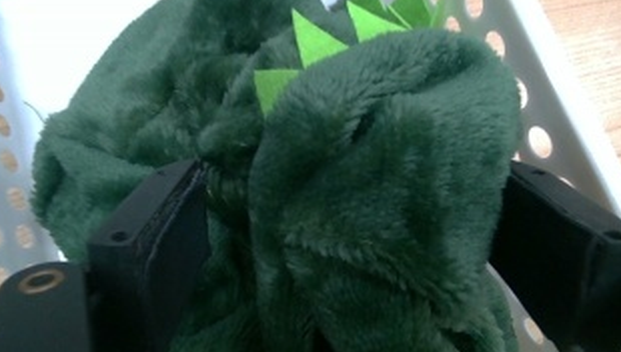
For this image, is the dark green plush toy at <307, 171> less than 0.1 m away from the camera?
Yep.
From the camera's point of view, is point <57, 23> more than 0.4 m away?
Nope.
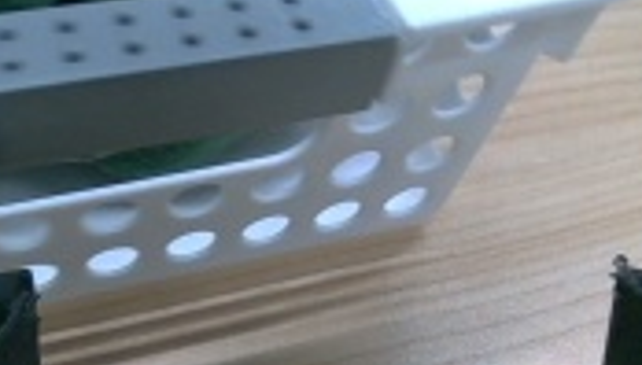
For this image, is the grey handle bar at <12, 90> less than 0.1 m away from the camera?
Yep.
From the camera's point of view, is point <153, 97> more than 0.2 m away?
Nope.
